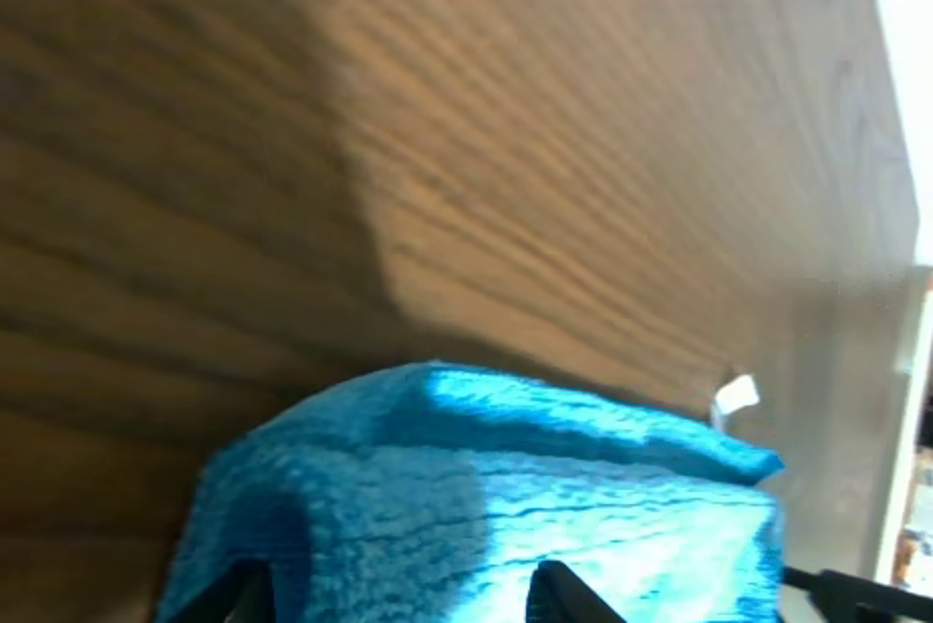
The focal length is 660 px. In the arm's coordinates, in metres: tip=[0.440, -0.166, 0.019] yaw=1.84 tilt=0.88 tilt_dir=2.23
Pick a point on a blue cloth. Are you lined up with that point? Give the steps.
Blue cloth: pixel (450, 472)
Spot straight below the gripper: (384, 590)
Error right in the picture ≈ 0.023 m
Error up in the picture ≈ 0.011 m
Picture right, in the arm's axes = (cos(yaw), sin(yaw)) = (cos(1.84), sin(1.84)) = (-0.266, 0.964)
Picture up, in the arm's axes = (-sin(yaw), cos(yaw)) = (-0.964, -0.266)
Move = error right × picture right + error up × picture up = 0.023 × (-0.266, 0.964) + 0.011 × (-0.964, -0.266) = (-0.017, 0.019) m
Target = tip + move = (0.440, -0.166) + (-0.017, 0.019) = (0.423, -0.147) m
Length of the move = √((-0.017)² + 0.019²) = 0.025 m
Lined up (within 0.02 m)? 0.025 ≥ 0.02, so no
